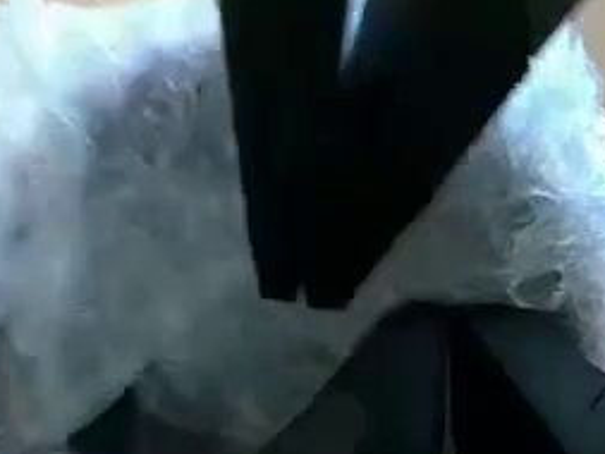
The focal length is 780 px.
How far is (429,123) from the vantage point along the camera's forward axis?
6.7 cm

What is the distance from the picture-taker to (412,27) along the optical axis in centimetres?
6.0

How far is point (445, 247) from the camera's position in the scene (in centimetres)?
9.1

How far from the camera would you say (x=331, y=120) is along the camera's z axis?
2.65 inches

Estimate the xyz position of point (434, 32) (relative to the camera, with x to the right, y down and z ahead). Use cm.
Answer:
(1.1, -1.5, 6.0)

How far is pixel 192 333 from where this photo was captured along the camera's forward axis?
0.113 meters

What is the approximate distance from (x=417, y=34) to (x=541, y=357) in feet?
0.121

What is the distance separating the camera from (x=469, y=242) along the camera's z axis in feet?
0.294

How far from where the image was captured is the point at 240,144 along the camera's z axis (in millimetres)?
70

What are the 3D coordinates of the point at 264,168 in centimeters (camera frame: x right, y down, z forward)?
(-0.3, -0.5, 7.0)

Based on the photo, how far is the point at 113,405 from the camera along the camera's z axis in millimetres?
119

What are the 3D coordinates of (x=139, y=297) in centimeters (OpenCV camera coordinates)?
(-2.3, 1.0, 11.7)

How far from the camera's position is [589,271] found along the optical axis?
8.4 centimetres
